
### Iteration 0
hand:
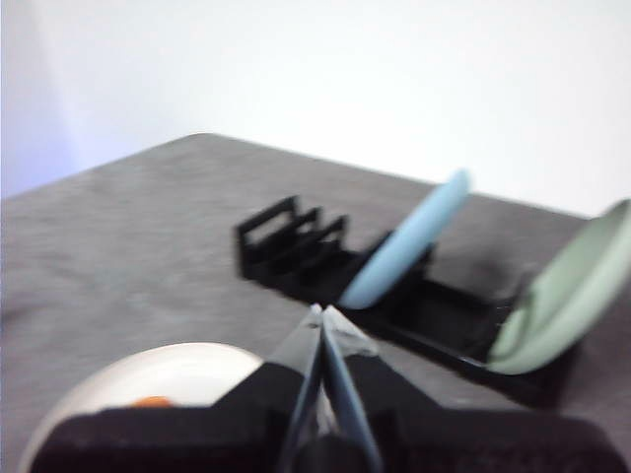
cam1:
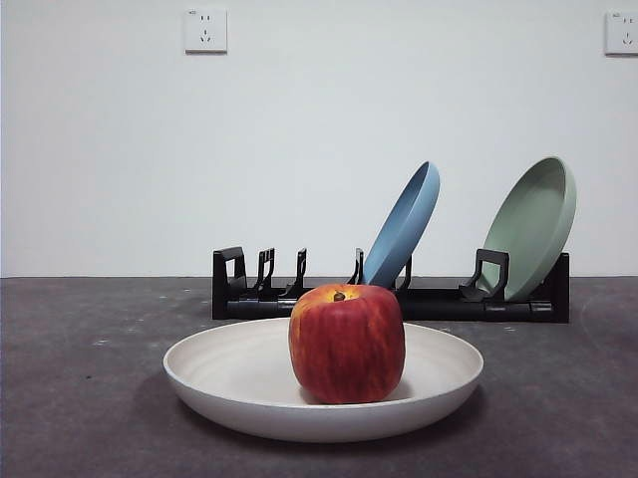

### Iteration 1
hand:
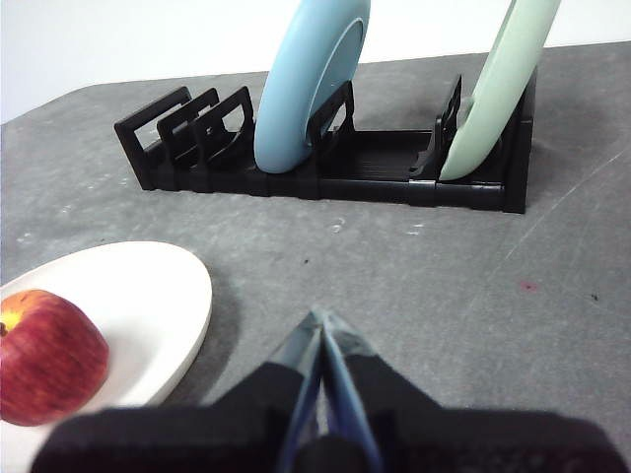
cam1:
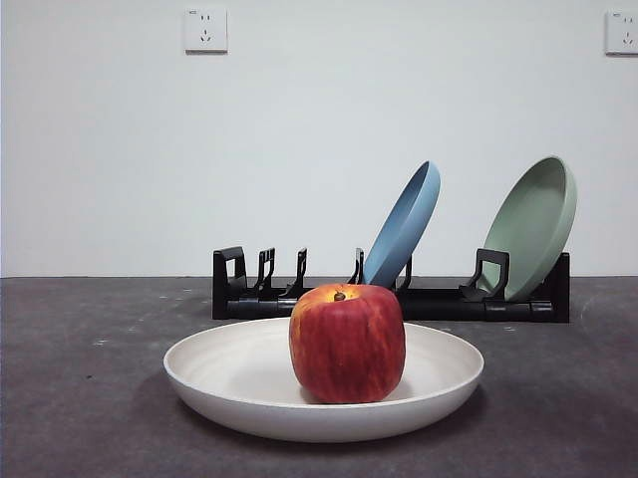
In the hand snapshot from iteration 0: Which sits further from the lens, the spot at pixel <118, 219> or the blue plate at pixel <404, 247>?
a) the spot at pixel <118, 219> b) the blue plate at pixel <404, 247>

a

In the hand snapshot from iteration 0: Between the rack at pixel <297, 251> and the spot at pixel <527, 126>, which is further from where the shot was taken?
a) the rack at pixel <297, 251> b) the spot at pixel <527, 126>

b

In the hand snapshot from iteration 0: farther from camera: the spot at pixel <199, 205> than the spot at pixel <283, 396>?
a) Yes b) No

a

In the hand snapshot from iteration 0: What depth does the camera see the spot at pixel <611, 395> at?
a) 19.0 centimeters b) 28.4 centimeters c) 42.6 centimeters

c

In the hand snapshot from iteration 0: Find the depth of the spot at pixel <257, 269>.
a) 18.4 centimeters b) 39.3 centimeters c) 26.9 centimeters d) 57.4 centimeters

d

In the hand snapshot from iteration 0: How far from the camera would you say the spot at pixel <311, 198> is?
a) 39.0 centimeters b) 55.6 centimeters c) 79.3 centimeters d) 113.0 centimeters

c

